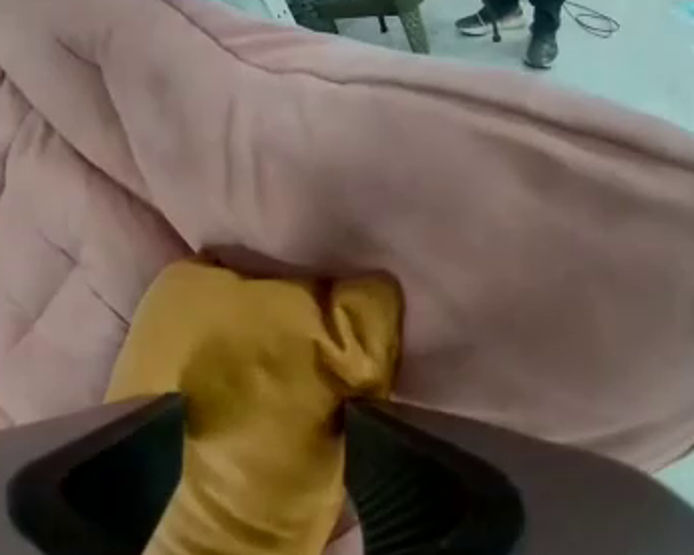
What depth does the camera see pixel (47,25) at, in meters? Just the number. 0.128
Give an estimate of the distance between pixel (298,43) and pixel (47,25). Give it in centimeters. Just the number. 25.3
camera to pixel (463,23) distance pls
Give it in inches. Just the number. 38.1
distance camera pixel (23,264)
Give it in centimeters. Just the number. 23.3
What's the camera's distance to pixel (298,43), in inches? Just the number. 5.1
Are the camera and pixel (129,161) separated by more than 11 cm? Yes.
